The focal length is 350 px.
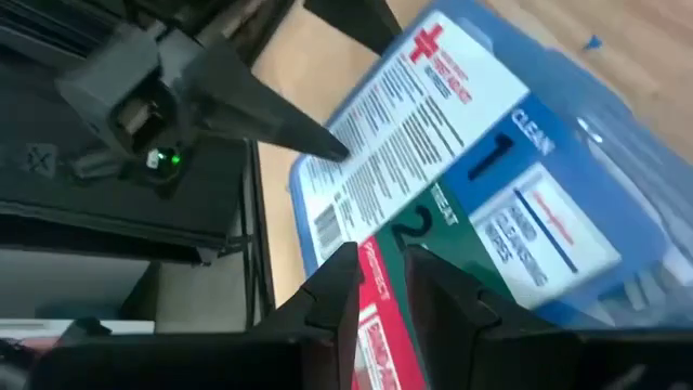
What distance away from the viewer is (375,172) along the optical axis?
0.496 ft

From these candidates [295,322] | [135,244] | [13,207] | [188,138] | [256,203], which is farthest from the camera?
[135,244]

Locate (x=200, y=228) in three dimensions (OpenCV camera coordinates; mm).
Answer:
(-954, 199, 2202)

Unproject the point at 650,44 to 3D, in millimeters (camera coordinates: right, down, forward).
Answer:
(107, -55, 125)

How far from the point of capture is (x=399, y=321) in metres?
0.123

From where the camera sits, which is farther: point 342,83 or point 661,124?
point 342,83

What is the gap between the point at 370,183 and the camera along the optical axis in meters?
0.152

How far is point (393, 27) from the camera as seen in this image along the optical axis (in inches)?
7.44

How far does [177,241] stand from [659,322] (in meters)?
2.365

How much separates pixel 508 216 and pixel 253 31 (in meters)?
0.422

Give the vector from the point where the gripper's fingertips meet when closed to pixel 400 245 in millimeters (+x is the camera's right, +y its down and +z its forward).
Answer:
(7, 0, 21)

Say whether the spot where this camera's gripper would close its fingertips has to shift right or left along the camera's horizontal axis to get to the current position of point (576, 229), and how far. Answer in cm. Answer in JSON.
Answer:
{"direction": "right", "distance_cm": 4.6}

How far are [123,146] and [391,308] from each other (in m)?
0.119

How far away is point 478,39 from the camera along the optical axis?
0.129 m

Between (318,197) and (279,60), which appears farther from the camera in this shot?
(279,60)

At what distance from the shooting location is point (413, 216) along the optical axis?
12.9 cm

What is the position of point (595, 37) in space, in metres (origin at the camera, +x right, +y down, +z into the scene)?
(0.098, -0.064, 0.140)

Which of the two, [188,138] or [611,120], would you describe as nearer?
[611,120]

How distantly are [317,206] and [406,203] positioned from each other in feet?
0.186

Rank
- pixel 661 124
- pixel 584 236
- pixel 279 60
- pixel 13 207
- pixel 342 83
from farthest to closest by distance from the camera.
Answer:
pixel 13 207
pixel 279 60
pixel 342 83
pixel 661 124
pixel 584 236

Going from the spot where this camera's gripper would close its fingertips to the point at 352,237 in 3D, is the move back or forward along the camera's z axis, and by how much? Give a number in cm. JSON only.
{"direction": "forward", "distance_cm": 4.1}

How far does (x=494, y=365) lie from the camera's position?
5.3cm

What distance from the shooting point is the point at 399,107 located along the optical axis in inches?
6.00

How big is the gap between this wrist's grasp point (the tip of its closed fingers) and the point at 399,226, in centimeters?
2.5

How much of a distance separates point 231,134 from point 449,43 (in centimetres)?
10.8

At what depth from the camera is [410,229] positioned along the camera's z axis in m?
0.128

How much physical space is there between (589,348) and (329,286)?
1.95 inches
